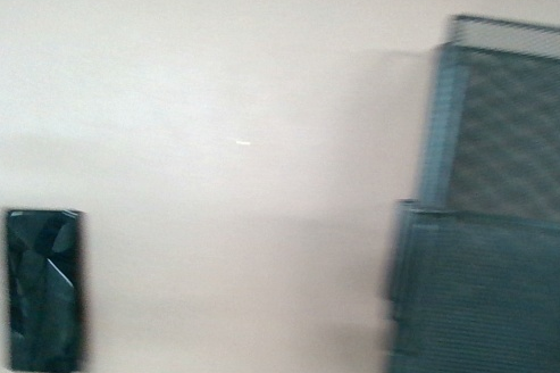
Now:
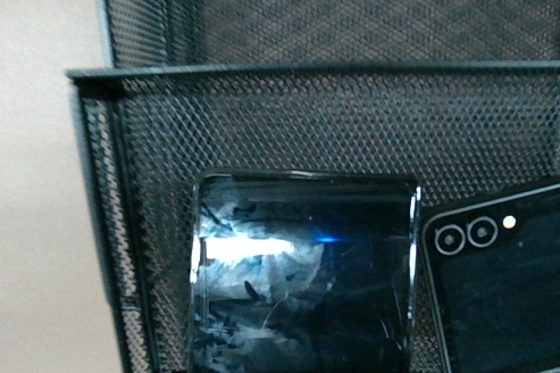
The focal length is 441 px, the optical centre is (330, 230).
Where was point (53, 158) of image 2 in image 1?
[295, 227]
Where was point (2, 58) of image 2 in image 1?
[282, 154]
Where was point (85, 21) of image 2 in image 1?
[347, 138]
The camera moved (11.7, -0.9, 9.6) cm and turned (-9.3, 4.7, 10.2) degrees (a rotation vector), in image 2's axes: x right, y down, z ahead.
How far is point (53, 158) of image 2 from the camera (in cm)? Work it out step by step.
In image 1: (295, 227)
Lens distortion: small
Without the rotation = (295, 227) rotated by (9.3, -4.7, -10.2) degrees = (251, 164)
Disparity in x = 251 - 53 = 198 px
Pixels from centre = 251 - 330 = -79 px
Depth = (focal length * move right - pixels from centre * move ahead) / disparity = (441 * 11.7 - (-79) * 9.6) / 198 = (5159.7 - (-758.4)) / 198 = 5918.1 / 198 = 29.9 cm
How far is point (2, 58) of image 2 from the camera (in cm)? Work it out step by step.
In image 1: (282, 154)
Lens distortion: small
Without the rotation = (282, 154) rotated by (9.3, -4.7, -10.2) degrees = (222, 90)
Disparity in x = 222 - 2 = 220 px
Pixels from centre = 222 - 330 = -108 px
Depth = (focal length * move right - pixels from centre * move ahead) / disparity = (441 * 11.7 - (-108) * 9.6) / 220 = (5159.7 - (-1036.8)) / 220 = 6196.5 / 220 = 28.2 cm
